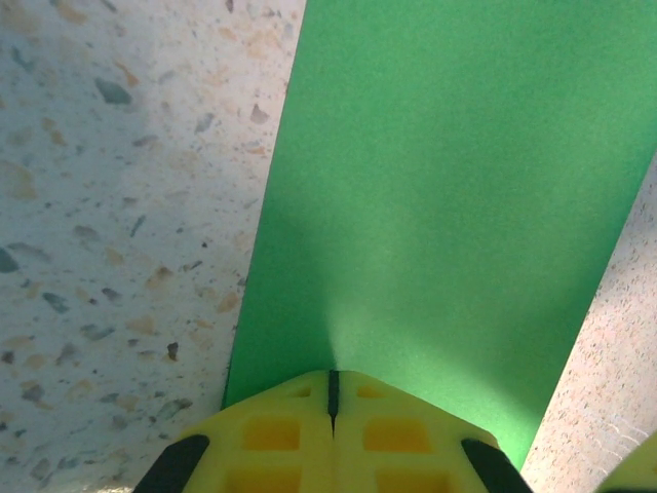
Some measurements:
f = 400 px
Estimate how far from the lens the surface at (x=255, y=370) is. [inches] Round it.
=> 3 inches.
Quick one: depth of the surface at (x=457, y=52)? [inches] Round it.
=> 3 inches.
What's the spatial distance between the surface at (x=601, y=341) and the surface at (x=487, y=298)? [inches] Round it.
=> 5 inches.
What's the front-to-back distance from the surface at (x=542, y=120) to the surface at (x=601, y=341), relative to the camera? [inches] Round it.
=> 3 inches.
